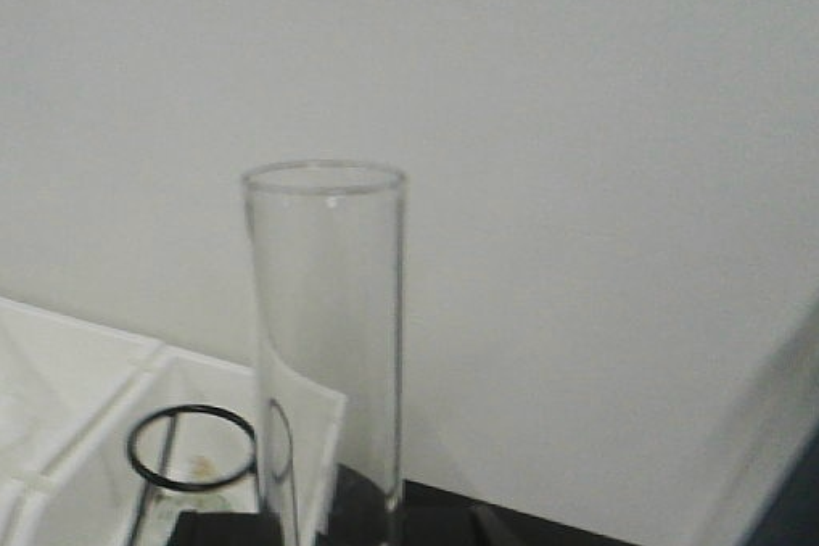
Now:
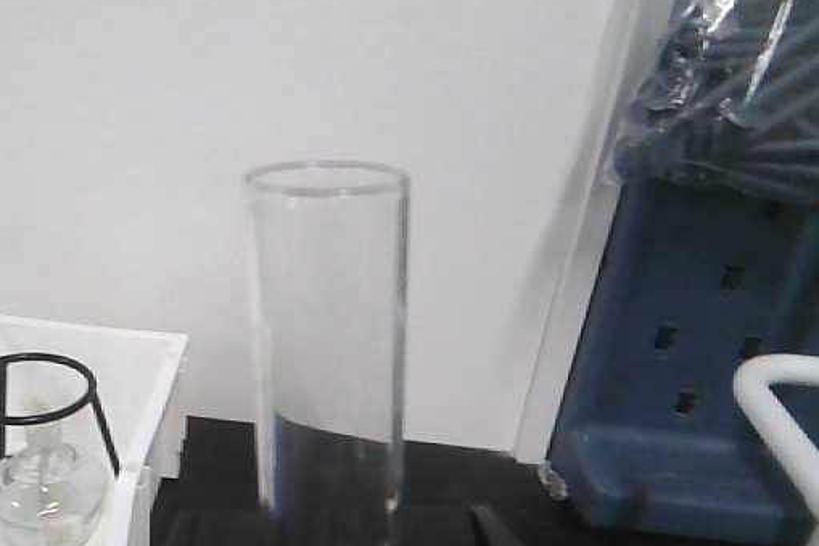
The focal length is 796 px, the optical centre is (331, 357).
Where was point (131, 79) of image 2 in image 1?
[336, 121]
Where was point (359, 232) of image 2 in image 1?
moved
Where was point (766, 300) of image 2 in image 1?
out of view
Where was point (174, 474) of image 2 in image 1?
hidden
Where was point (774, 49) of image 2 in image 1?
out of view
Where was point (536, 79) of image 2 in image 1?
[800, 169]
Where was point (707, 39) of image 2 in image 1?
out of view
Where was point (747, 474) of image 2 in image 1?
out of view
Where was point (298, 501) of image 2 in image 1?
moved
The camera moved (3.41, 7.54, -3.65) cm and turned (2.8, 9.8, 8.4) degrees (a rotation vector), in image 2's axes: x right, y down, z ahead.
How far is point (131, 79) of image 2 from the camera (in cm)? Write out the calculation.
Same point in image 1: (336, 121)
Lens distortion: small
Without the rotation = (336, 121) rotated by (-2.8, -9.8, -8.4) degrees = (168, 171)
Parallax in y = 171 − 79 = 92 px
Pixels from centre = 171 − 357 = -186 px
Depth = (focal length × move down − pixels from centre × move ahead) ÷ parallax = (796 × 7.54 − (-186) × (-3.65)) ÷ 92 = (6001.84 − 678.9) ÷ 92 = 5322.94 ÷ 92 = 57.9 cm
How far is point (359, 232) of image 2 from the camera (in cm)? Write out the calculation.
Same point in image 1: it moved, so can't triangulate
Depth by eye ≈ 9.5 cm
